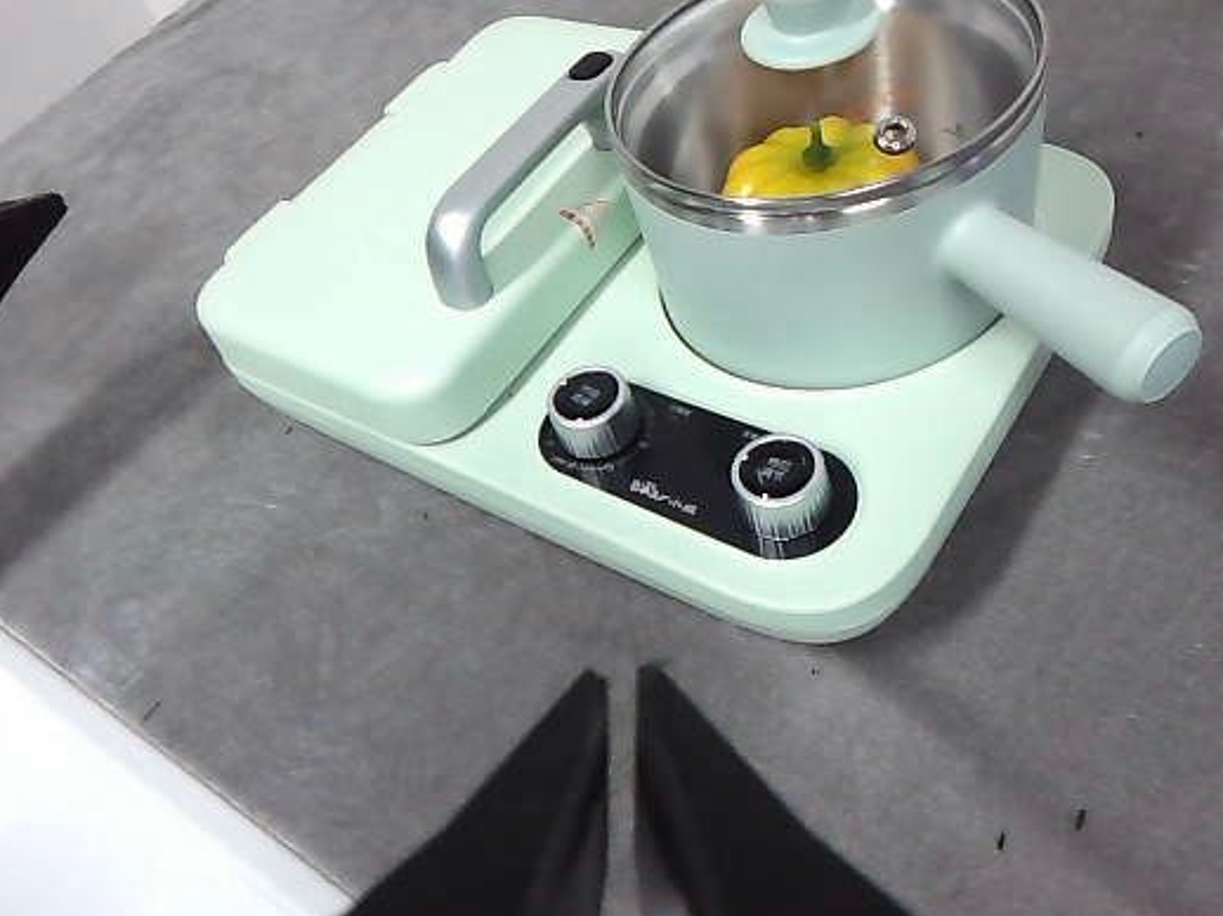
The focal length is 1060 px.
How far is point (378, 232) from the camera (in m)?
0.485
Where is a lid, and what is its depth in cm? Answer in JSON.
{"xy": [846, 34], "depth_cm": 36.1}
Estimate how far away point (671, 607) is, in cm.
42.9
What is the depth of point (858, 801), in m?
0.363
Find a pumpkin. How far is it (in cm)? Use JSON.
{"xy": [815, 164], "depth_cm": 39.8}
